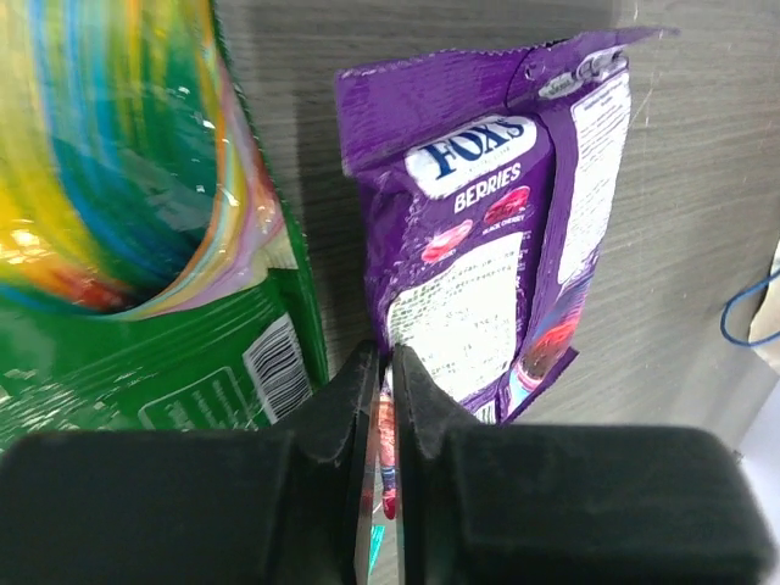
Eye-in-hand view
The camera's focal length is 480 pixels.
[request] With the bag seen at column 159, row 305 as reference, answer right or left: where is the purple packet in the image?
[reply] right
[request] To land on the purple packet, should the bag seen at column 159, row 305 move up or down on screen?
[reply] up
